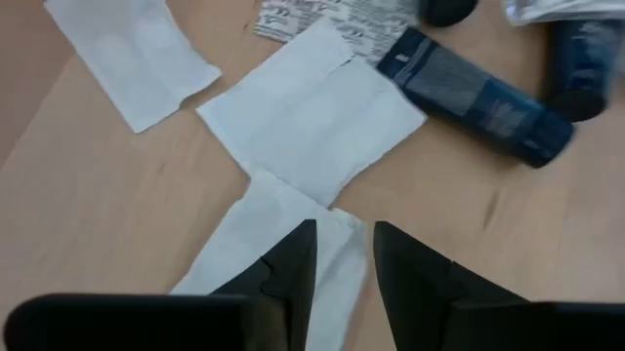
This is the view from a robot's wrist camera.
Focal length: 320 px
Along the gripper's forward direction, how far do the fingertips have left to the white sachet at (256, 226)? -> 40 mm
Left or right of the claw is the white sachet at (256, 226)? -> Left
